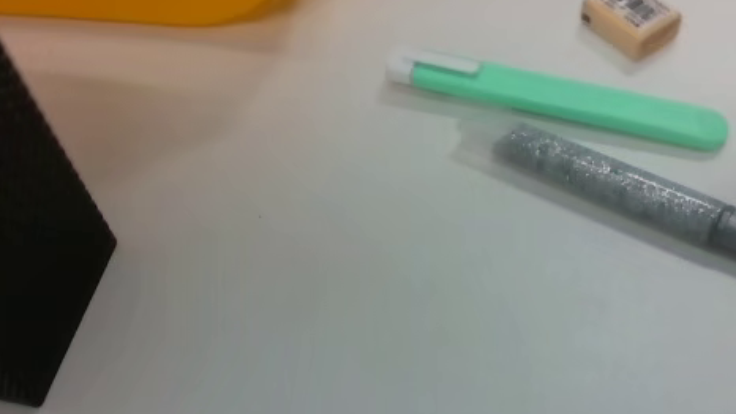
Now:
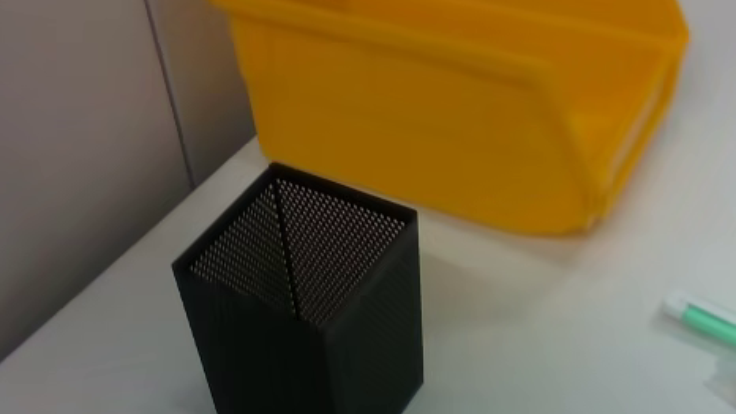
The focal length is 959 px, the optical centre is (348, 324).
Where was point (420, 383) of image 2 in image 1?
[113, 243]
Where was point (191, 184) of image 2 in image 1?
out of view
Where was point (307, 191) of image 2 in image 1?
out of view
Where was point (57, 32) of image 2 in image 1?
out of view
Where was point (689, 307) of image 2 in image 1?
[415, 65]
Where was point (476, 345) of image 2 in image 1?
[175, 177]
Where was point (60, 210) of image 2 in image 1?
out of view
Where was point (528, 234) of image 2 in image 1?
[219, 23]
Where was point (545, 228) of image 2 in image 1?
[232, 9]
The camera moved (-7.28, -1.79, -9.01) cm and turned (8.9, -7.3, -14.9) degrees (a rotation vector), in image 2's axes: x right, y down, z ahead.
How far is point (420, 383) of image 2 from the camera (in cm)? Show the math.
In image 1: (113, 243)
Lens distortion: small
Corrected for the turn = (113, 243) rotated by (-8.9, 7.3, 14.9) degrees = (248, 350)
Shift in x = 248 - 420 = -172 px
Pixels from centre = 248 - 348 = -100 px
Depth = (focal length · move right - pixels from centre · move ahead) / shift = (959 · (-7.28) - (-100) · (-9.01)) / (-172) = (-6981.52 - 901) / (-172) = -7882.52 / (-172) = 45.8 cm
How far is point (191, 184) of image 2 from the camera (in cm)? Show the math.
In image 1: out of view, so can't triangulate
Depth by eye ≈ 61.0 cm
